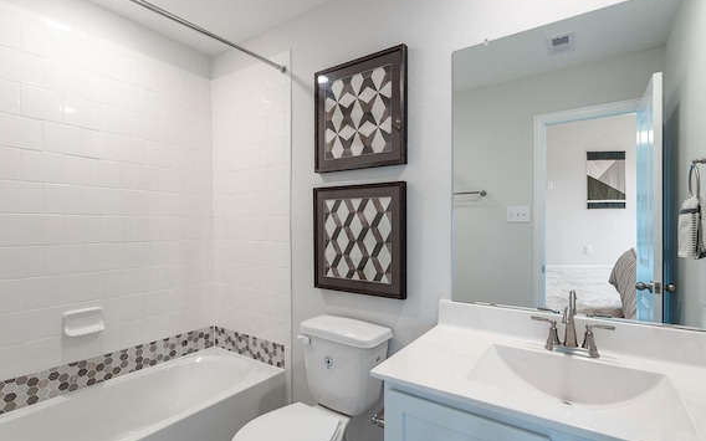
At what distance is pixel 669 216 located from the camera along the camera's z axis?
111 cm

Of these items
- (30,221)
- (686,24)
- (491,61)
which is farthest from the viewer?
(30,221)

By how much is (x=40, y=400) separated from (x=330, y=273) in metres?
1.55

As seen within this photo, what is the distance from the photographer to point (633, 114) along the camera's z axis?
1.18 metres

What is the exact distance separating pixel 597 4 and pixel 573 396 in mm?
1355

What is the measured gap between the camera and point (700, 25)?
108 centimetres

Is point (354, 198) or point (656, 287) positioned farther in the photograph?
point (354, 198)

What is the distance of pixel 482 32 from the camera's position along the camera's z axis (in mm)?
1443

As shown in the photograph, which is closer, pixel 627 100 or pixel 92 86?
pixel 627 100

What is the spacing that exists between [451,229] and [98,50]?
7.00ft

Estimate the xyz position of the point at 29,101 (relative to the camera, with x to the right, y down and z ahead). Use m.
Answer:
(-1.55, -0.57, 1.77)

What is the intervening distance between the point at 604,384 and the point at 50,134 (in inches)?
103

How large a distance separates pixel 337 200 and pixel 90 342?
5.10ft

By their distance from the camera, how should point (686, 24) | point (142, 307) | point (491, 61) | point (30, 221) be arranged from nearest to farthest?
1. point (686, 24)
2. point (491, 61)
3. point (30, 221)
4. point (142, 307)

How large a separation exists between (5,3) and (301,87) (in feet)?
4.46

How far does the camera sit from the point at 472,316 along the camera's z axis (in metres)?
1.44

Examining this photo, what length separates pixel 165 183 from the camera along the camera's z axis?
2.29 metres

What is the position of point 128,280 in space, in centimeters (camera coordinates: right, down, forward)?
(-132, 36, 211)

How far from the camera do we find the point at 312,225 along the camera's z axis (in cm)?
199

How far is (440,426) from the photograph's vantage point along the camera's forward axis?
96 cm

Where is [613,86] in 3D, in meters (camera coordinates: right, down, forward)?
(0.93, -0.48, 1.21)

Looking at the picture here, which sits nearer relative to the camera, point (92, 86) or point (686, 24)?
point (686, 24)

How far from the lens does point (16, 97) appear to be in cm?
173
